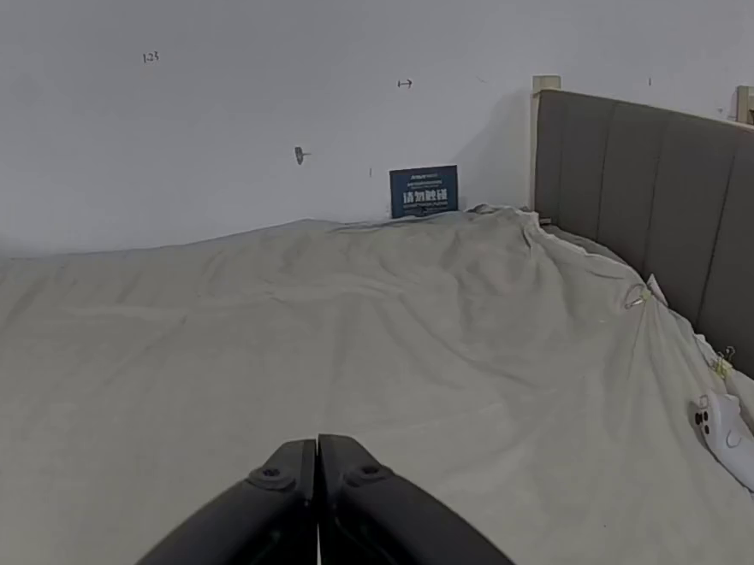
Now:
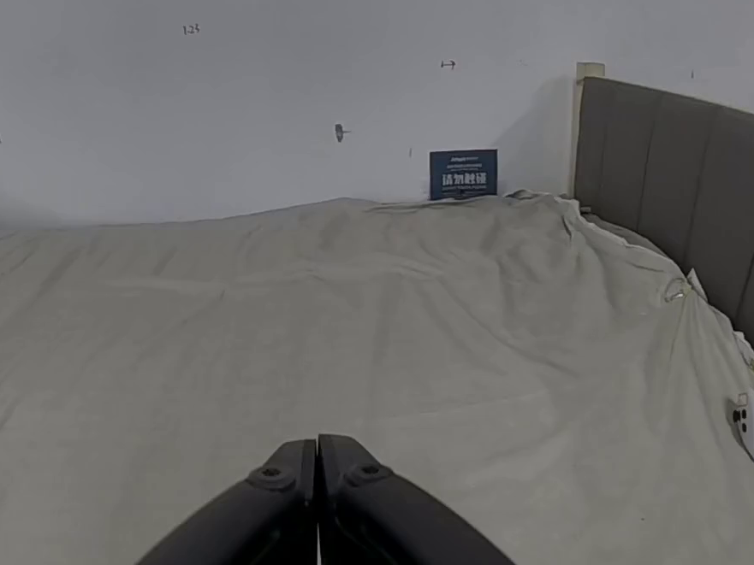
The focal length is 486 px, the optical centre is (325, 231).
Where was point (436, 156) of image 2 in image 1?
[395, 175]
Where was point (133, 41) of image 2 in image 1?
[94, 69]
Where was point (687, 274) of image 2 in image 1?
[647, 280]
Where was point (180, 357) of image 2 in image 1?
[143, 383]
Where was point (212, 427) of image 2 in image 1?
[175, 451]
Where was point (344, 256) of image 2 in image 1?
[305, 278]
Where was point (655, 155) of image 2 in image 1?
[610, 164]
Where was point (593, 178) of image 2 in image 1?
[552, 189]
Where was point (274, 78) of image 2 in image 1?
[233, 103]
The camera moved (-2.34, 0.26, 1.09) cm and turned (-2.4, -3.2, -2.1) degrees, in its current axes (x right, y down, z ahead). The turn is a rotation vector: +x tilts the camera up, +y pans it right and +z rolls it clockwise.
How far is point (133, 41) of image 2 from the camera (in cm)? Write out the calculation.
Same point in image 1: (94, 69)
Lens distortion: too large to triangulate
Depth ≈ 108.0 cm
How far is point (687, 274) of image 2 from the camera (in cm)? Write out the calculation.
Same point in image 1: (647, 280)
Lens distortion: too large to triangulate
Depth ≈ 62.8 cm
